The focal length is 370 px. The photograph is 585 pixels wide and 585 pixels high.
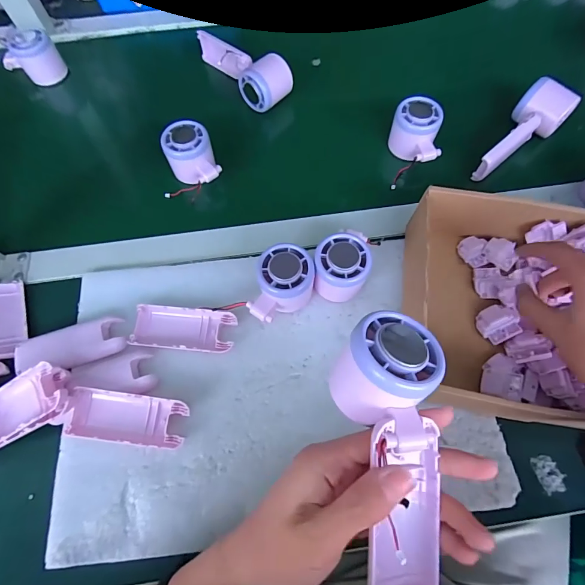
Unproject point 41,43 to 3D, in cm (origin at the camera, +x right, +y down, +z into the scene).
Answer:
(-35.9, -35.5, 52.4)

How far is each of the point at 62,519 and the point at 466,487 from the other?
35.5 cm

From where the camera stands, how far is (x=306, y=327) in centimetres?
38.5

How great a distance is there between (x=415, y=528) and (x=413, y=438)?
6.1 centimetres

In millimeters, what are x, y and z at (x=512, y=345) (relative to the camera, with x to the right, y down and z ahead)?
(217, 52, 363)

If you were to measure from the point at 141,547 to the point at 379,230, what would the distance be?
1.277 ft

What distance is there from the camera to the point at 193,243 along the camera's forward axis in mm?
457

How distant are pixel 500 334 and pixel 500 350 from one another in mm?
15

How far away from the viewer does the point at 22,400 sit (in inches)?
13.29

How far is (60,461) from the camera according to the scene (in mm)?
337

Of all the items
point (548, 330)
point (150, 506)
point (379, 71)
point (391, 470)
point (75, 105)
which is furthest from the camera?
point (379, 71)

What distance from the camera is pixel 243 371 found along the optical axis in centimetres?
36.2

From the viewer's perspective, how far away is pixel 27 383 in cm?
33.2

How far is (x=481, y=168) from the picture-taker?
449 mm

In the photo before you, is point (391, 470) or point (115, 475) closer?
point (391, 470)

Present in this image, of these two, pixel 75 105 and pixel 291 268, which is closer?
pixel 291 268

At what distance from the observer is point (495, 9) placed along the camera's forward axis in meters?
0.717

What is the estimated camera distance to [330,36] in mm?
826

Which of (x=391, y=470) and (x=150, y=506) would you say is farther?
(x=150, y=506)

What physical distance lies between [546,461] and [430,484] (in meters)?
0.203

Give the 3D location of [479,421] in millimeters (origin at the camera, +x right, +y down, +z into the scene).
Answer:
(176, 121, 346)

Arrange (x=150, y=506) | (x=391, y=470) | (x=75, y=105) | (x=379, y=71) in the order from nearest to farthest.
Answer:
(x=391, y=470), (x=150, y=506), (x=75, y=105), (x=379, y=71)

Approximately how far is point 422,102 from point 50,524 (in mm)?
586
